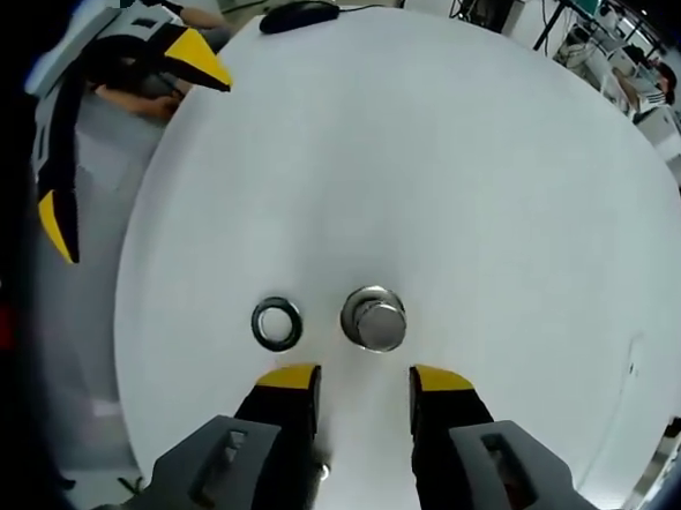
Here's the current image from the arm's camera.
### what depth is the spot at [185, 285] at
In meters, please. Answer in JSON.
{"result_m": 0.160}

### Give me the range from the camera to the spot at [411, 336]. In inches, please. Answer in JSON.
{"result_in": 5.5}

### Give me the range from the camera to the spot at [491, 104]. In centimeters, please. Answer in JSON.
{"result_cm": 16.8}

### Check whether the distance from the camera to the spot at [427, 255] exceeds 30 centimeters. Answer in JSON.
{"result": false}

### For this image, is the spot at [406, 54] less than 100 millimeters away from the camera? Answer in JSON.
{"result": false}

